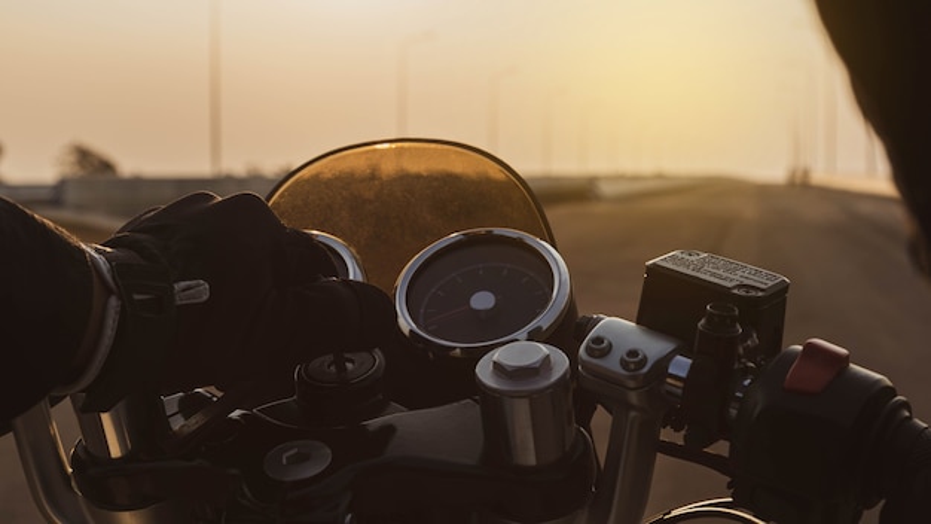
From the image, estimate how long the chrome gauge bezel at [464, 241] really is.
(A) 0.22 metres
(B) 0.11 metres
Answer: (B)
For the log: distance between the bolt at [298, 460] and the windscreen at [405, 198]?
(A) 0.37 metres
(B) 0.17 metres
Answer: (A)
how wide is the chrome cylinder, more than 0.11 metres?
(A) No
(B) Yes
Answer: (A)
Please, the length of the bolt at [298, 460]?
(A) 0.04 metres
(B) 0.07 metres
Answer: (A)
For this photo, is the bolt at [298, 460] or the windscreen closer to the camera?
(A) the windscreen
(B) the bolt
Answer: (B)
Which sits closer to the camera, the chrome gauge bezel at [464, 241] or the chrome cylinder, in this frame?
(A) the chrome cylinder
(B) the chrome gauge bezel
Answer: (A)
